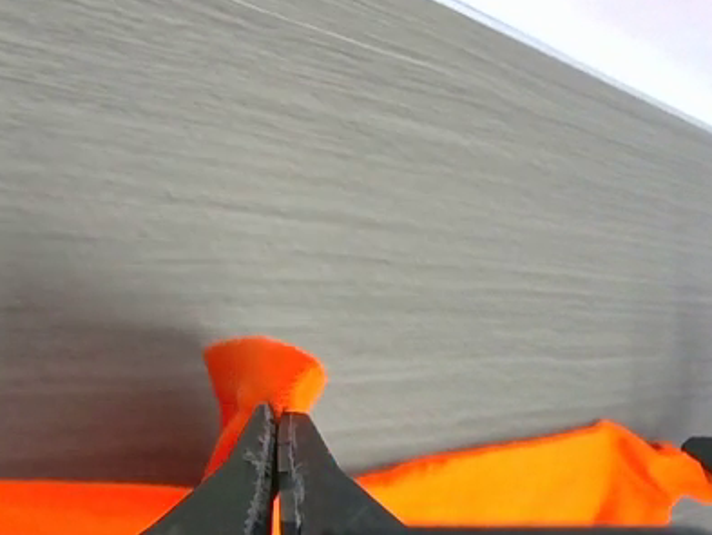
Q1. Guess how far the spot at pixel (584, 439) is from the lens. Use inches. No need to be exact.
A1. ~18 inches

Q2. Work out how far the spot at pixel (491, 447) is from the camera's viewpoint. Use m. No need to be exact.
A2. ~0.41 meters

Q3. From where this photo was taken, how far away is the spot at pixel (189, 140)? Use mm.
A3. ~299 millimeters

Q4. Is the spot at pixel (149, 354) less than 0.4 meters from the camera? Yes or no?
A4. Yes

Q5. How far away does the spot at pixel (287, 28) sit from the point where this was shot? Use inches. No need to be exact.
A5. ~13 inches

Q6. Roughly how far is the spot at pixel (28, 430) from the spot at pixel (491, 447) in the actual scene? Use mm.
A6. ~266 millimeters

